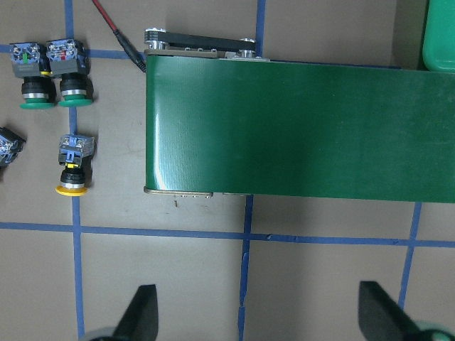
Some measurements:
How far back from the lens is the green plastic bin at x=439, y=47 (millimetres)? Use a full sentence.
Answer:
The range from the camera to the green plastic bin at x=439, y=47 is 418 millimeters.
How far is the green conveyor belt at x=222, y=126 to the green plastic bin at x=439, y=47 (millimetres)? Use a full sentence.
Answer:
The 3D distance between the green conveyor belt at x=222, y=126 and the green plastic bin at x=439, y=47 comes to 299 millimeters.
